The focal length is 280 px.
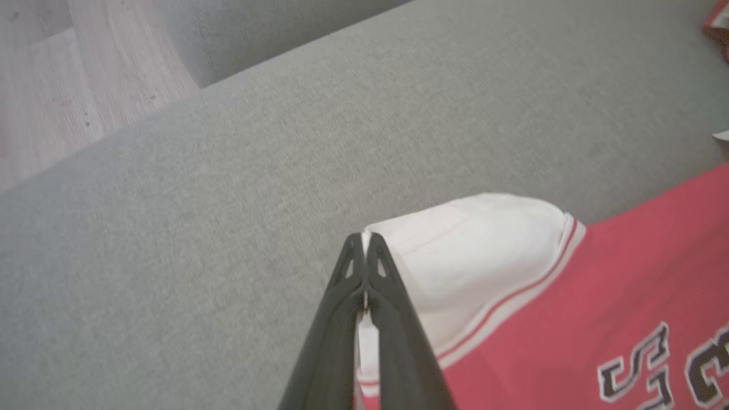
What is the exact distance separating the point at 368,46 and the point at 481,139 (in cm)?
13.4

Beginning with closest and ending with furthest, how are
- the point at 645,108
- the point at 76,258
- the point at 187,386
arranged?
the point at 187,386 < the point at 76,258 < the point at 645,108

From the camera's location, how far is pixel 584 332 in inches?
6.66

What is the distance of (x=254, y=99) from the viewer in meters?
0.230

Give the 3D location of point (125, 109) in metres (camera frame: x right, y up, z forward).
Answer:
(-0.562, 0.255, 0.630)

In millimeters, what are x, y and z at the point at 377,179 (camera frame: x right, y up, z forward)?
(10, 27, 199)

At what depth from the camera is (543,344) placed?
0.167m

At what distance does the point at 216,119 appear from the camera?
0.224 metres

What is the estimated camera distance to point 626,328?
17.4 centimetres

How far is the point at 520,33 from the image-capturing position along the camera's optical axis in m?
0.247

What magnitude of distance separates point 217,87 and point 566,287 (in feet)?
1.013

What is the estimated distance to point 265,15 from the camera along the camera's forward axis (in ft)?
1.107

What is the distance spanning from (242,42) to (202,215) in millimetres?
276

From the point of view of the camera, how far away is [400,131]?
0.692 feet

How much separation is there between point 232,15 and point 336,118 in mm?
243

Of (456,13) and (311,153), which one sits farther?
(456,13)

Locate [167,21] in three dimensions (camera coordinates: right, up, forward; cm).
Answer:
(-26.1, 26.0, 35.3)

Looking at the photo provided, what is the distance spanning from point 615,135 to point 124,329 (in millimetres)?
381

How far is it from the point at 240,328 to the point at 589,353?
0.220m

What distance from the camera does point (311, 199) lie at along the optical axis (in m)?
0.195

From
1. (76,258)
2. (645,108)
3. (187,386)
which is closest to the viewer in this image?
(187,386)

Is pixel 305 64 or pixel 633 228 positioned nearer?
pixel 633 228
